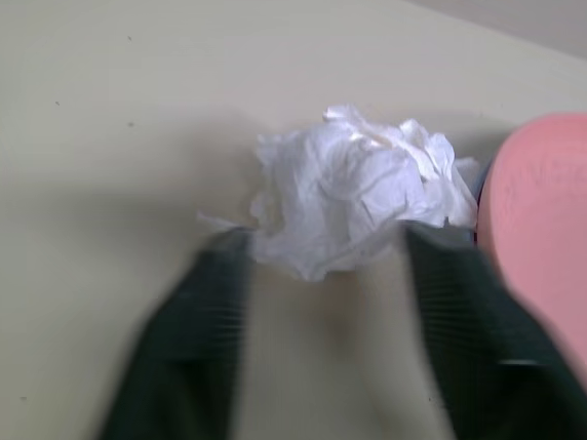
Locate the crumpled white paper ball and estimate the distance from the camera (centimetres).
<357, 201>, 10.3 cm
